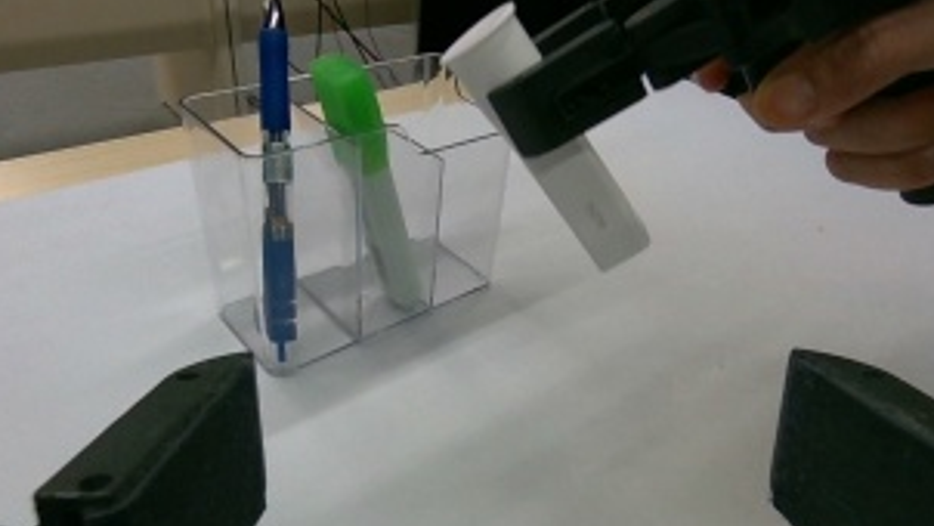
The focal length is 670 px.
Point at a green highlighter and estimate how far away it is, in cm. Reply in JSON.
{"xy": [341, 78], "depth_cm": 24.0}
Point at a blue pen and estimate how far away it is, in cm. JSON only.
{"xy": [273, 38], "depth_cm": 26.1}
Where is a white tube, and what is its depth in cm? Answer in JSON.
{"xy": [493, 54], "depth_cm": 19.3}
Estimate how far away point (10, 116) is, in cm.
196.1
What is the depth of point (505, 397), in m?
0.29
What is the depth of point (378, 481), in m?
0.25
